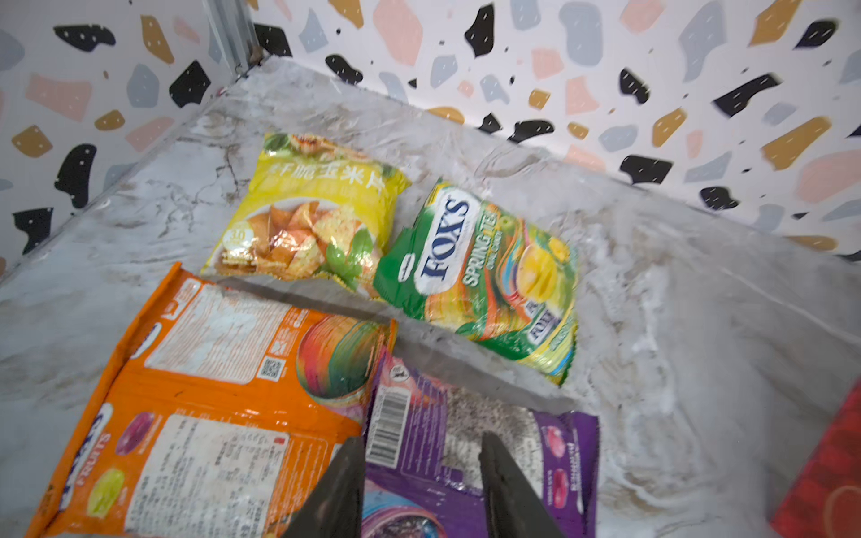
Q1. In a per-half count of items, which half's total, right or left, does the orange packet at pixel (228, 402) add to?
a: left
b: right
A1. a

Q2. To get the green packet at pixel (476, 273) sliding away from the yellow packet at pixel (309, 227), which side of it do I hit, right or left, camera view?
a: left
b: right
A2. a

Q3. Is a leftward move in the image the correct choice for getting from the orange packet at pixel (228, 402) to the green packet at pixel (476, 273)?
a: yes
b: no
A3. b

